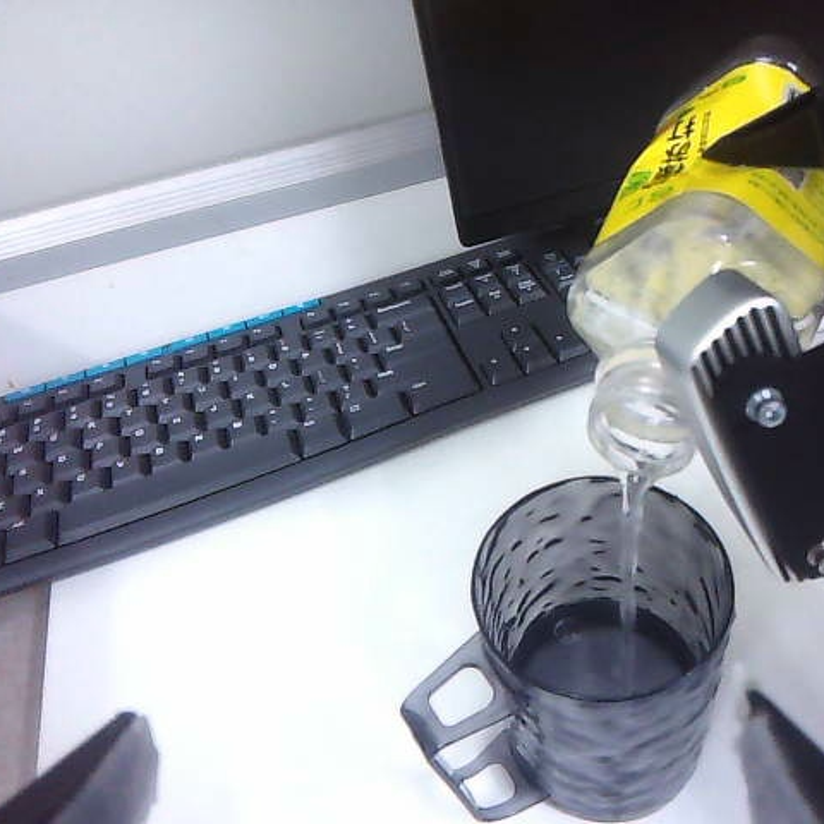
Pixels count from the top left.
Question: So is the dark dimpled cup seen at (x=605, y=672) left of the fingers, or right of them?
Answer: right

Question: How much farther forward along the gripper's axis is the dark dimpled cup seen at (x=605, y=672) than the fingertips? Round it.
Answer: 16 centimeters

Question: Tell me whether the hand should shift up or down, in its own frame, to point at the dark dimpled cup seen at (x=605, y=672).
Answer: down

